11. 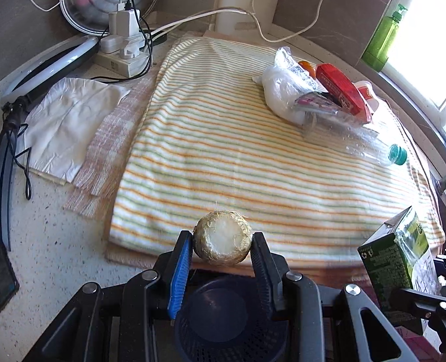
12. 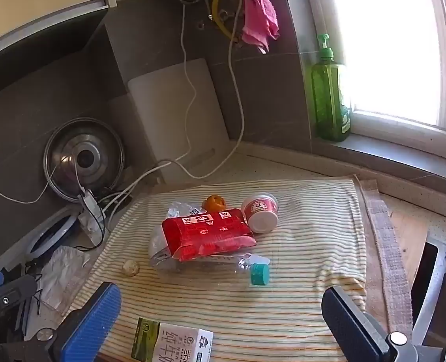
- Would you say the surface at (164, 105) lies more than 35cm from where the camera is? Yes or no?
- yes
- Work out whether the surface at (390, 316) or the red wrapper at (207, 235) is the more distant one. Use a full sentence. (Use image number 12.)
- Comparing the surface at (390, 316) with the red wrapper at (207, 235), the object at greater depth is the red wrapper at (207, 235).
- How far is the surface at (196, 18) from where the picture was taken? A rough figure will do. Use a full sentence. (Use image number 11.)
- The camera sees the surface at (196, 18) at a depth of 31cm.
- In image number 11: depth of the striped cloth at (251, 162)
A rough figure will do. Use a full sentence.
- The image puts the striped cloth at (251, 162) at a depth of 22cm.
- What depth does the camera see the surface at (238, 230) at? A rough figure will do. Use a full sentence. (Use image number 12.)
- Along the camera's viewing axis, the surface at (238, 230) is 41cm out.
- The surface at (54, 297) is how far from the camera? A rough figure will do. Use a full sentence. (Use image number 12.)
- The estimated depth of the surface at (54, 297) from the camera is 43cm.
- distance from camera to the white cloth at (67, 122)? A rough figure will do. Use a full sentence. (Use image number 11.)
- From the lens, the white cloth at (67, 122) is about 21cm away.
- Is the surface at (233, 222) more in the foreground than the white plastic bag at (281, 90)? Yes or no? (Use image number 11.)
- yes
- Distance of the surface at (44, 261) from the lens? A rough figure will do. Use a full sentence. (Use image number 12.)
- Along the camera's viewing axis, the surface at (44, 261) is 56cm out.
